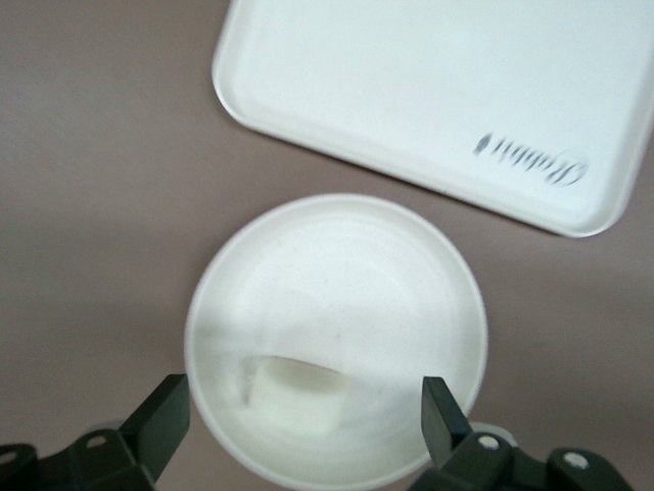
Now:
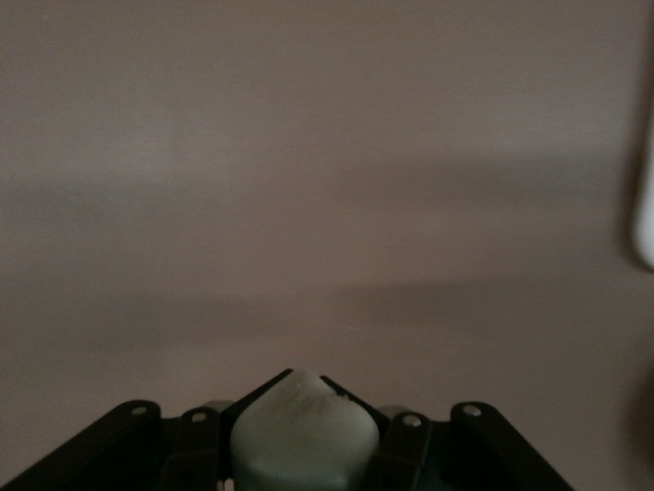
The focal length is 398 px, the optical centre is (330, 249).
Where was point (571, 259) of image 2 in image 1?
[172, 94]
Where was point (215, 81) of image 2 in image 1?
out of view
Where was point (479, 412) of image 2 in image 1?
on the gripper
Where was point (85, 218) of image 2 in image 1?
out of view
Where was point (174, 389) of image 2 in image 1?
out of view
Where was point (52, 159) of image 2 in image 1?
out of view
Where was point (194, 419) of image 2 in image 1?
on the gripper
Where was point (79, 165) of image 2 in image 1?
out of view
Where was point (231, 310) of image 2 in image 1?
out of view
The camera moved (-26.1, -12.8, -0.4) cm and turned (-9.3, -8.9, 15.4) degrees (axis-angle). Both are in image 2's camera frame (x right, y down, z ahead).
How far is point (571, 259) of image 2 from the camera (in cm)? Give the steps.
In image 1: (172, 94)
Lens distortion: small
Corrected for the turn = (172, 94) rotated by (9.3, 8.9, -15.4) degrees = (187, 68)
Shift in x = 187 − 571 = -384 px
Pixels from centre = 187 − 330 = -143 px
Depth = (focal length × move right − pixels from centre × move ahead) ÷ shift = (398 × (-26.1) − (-143) × (-0.4)) ÷ (-384) = (-10387.8 − 57.2) ÷ (-384) = -10445 ÷ (-384) = 27.2 cm
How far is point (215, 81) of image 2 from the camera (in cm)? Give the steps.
In image 1: out of view, so can't triangulate
Depth by eye ≈ 25.5 cm
